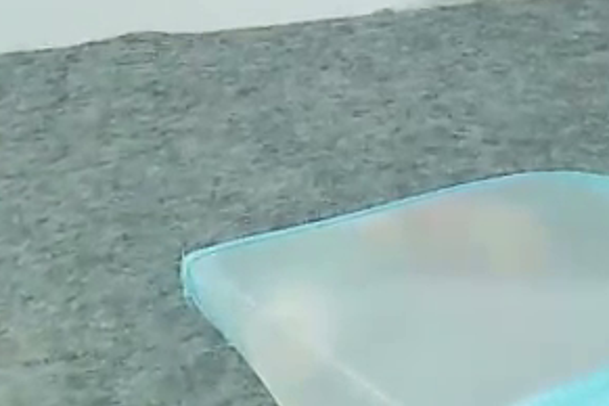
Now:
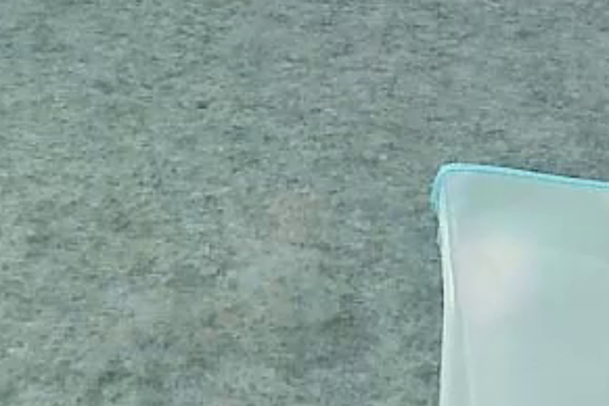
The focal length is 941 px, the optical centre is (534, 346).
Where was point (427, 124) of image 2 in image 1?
[160, 205]
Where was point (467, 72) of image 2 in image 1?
[194, 143]
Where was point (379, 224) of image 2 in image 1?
[126, 318]
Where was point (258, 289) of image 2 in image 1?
out of view
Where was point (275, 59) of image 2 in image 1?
out of view
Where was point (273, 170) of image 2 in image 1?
[5, 293]
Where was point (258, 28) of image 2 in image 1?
out of view
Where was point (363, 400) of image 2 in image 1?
out of view
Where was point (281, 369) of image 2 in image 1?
out of view
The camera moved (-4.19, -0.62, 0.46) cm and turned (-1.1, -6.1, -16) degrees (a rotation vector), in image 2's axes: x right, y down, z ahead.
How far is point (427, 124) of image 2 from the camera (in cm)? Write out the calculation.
In image 1: (160, 205)
Lens distortion: small
With the camera's turn undone = (160, 205) rotated by (1.1, 6.1, 16) degrees = (323, 110)
Parallax in x = 323 - 427 = -104 px
Pixels from centre = 323 - 534 = -211 px
Depth = (focal length · move right - pixels from centre · move ahead) / parallax = (941 · (-4.19) - (-211) · 0.46) / (-104) = (-3942.79 - (-97.06)) / (-104) = -3845.73 / (-104) = 37.0 cm
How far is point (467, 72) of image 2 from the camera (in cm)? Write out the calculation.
In image 1: (194, 143)
Lens distortion: small
With the camera's turn undone = (194, 143) rotated by (1.1, 6.1, 16) degrees = (370, 60)
Parallax in x = 370 - 467 = -97 px
Pixels from centre = 370 - 534 = -164 px
Depth = (focal length · move right - pixels from centre · move ahead) / parallax = (941 · (-4.19) - (-164) · 0.46) / (-97) = (-3942.79 - (-75.44)) / (-97) = -3867.35 / (-97) = 39.9 cm
